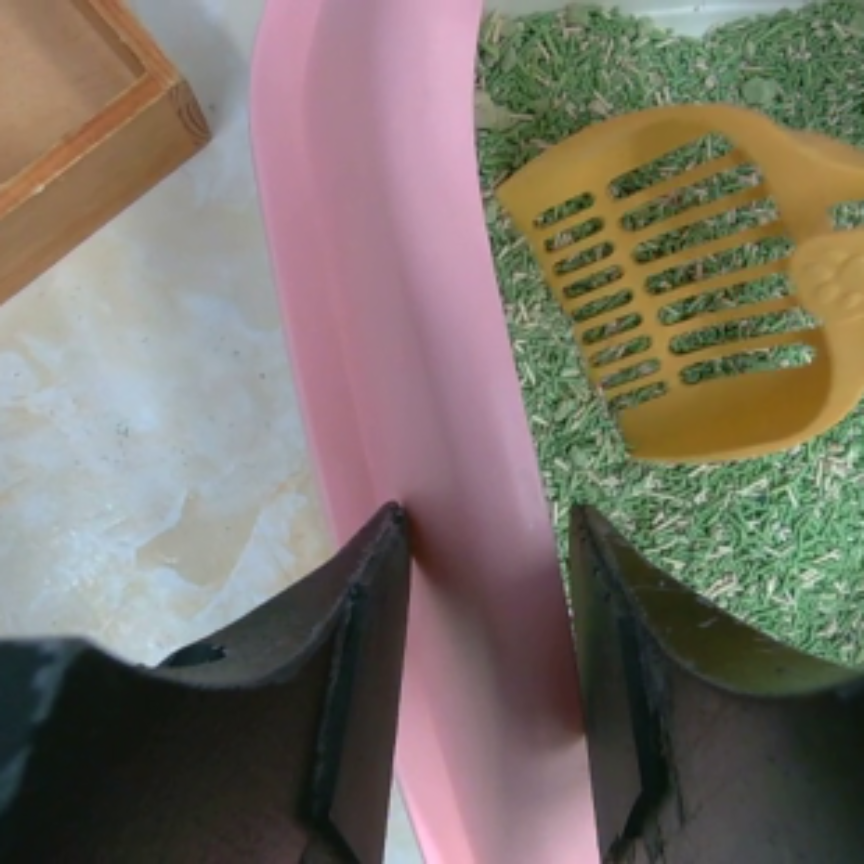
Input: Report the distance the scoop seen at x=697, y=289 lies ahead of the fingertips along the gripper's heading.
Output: 102 mm
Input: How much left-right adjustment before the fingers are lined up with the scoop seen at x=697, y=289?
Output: Right 66 mm
